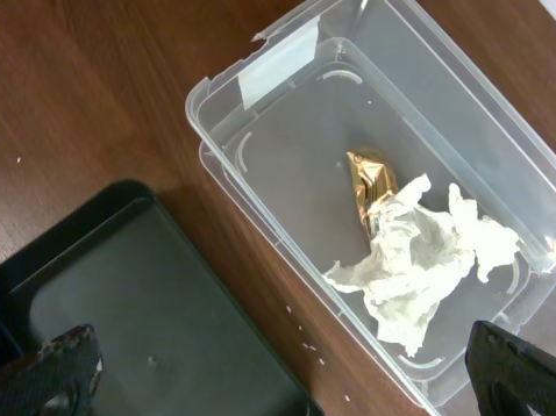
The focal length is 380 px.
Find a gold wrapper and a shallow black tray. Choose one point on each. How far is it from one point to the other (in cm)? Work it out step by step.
Gold wrapper: pixel (372, 174), depth ≈ 33.1 cm
Shallow black tray: pixel (114, 273), depth ≈ 33.6 cm
Difference across the image ≈ 24.5 cm
Depth difference = 33.6 - 33.1 = 0.5 cm
Straight-line distance = sqrt(difference across the image^2 + depth difference^2) = sqrt(24.5^2 + 0.5^2) = 24.5 cm
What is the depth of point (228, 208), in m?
0.351
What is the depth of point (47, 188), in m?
0.343
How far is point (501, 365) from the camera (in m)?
0.081
